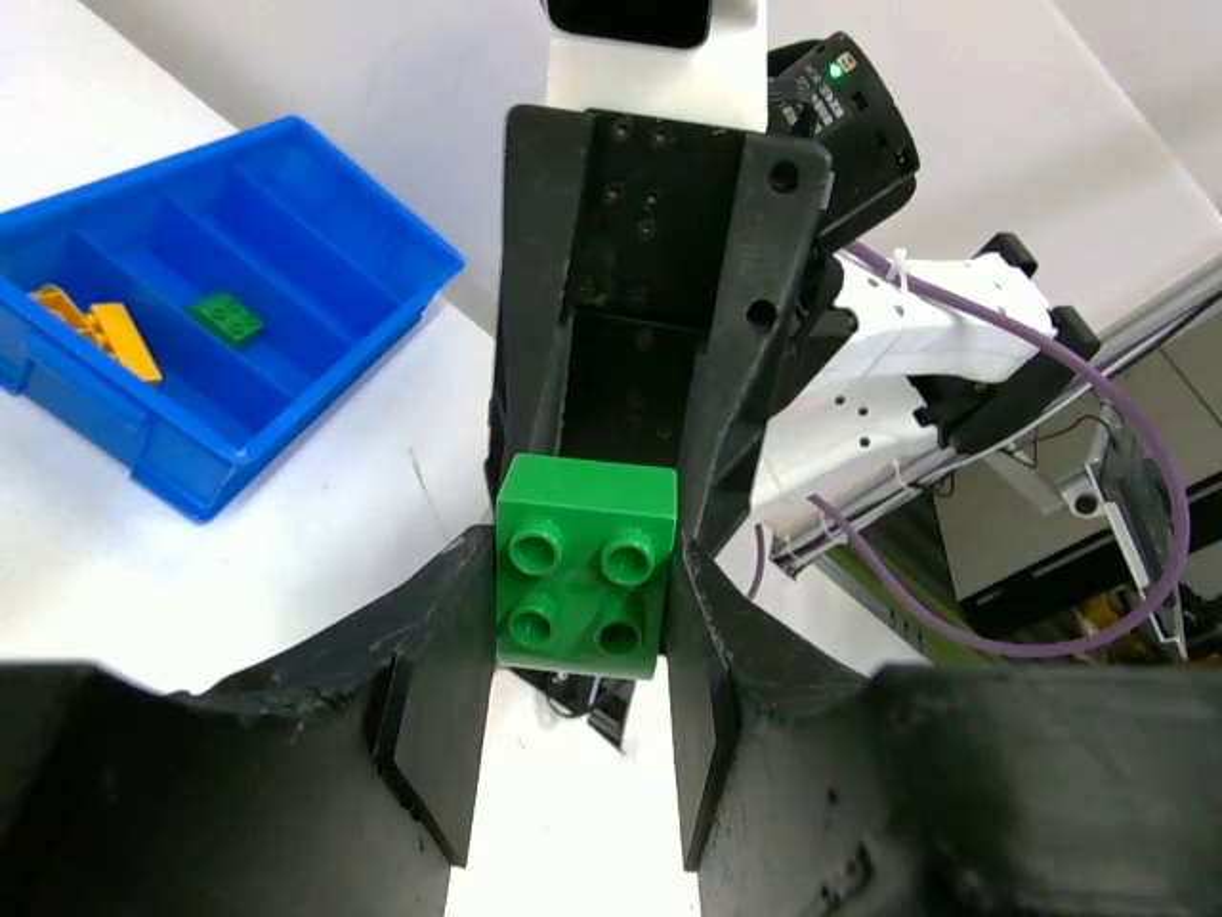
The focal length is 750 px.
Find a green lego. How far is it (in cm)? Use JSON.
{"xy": [583, 526], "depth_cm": 13.2}
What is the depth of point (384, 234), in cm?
70.1
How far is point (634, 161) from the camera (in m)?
0.190
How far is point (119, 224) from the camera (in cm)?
52.2
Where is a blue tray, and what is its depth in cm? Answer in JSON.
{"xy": [264, 218], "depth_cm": 62.9}
